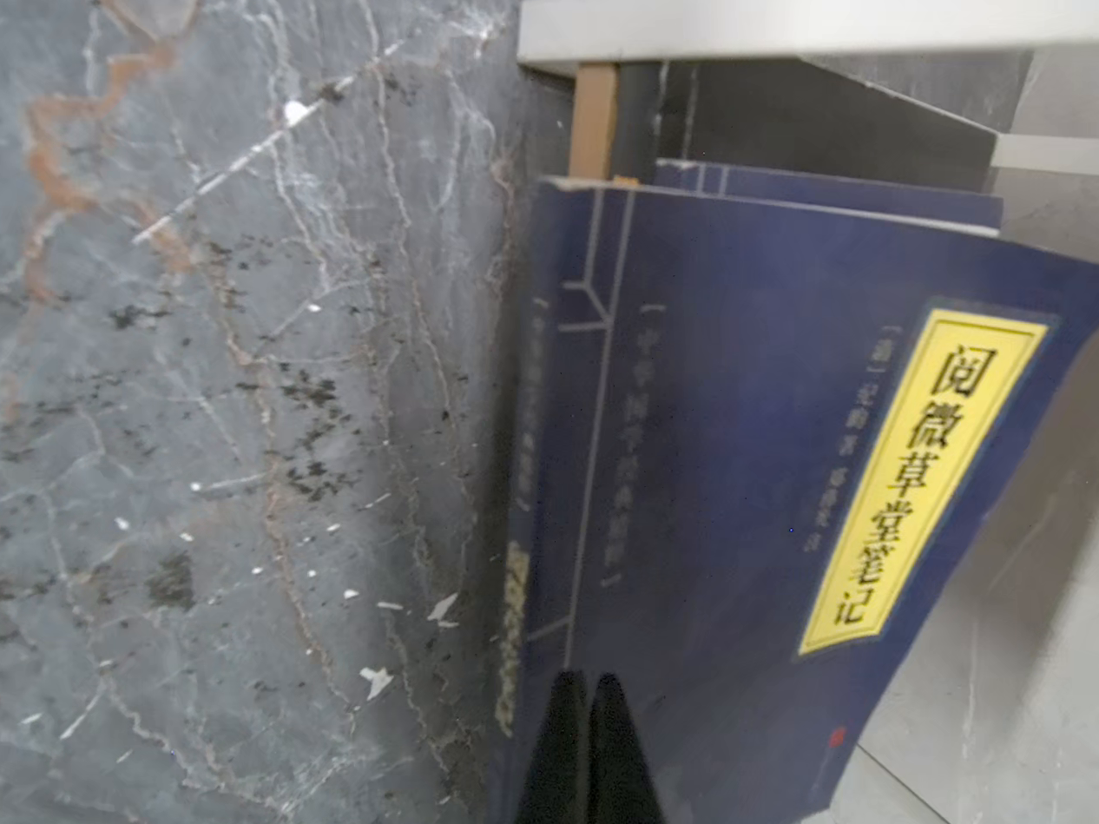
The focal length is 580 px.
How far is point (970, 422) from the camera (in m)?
0.141
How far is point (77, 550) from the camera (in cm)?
11.2
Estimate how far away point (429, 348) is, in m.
0.145
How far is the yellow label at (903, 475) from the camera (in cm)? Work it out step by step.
True size ≈ 9.3 cm
Edge pixels: (806, 653), (991, 317)
Size in pixels = √((991 − 806)² + (653 − 317)²) = 384 px
Depth = focal length × true size / size in pixels = 580 × 9.3 / 384 = 14.0 cm
